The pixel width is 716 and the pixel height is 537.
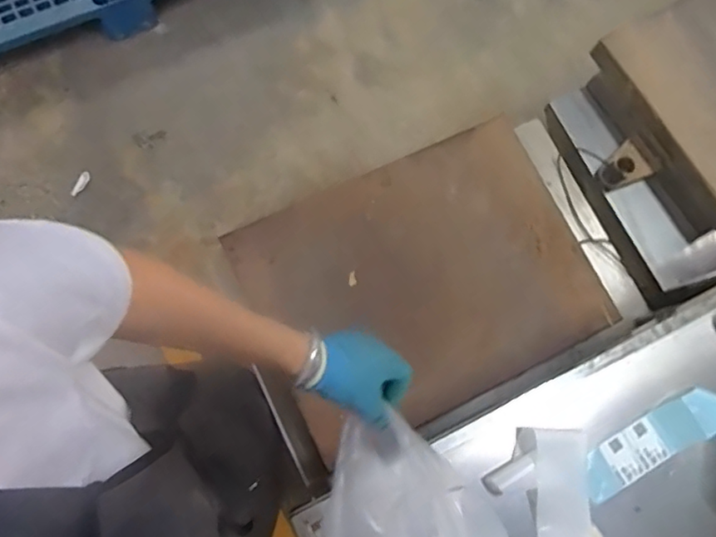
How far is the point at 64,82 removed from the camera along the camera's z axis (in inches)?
64.20

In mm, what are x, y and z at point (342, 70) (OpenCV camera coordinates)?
(-47, -584, 1710)

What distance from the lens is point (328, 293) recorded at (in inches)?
40.08

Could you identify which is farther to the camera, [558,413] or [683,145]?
[683,145]

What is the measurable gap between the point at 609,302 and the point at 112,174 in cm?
131.0

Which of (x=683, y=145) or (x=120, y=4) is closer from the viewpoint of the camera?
(x=683, y=145)

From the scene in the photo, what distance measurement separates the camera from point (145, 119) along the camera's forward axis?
1641mm

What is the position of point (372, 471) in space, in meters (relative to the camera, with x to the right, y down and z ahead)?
(0.015, 0.201, 0.567)

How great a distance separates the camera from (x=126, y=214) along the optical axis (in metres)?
1.599

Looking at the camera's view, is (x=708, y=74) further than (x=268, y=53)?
No

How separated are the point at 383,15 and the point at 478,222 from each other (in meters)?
0.981

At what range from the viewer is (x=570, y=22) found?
1.801 metres

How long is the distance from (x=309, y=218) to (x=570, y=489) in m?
0.592

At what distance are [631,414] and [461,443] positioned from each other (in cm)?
24.7

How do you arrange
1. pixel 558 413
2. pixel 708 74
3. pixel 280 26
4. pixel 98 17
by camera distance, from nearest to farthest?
pixel 558 413, pixel 708 74, pixel 98 17, pixel 280 26

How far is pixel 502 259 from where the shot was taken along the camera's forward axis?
3.468 feet

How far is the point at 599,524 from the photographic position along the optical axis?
0.754m

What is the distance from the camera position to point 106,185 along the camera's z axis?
5.248ft

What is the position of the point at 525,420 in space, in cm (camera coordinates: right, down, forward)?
(22.5, 20.3, 77.4)

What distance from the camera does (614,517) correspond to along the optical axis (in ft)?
2.489

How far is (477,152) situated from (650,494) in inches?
24.70

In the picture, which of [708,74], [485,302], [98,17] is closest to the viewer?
[485,302]

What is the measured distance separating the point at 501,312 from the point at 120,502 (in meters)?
0.835
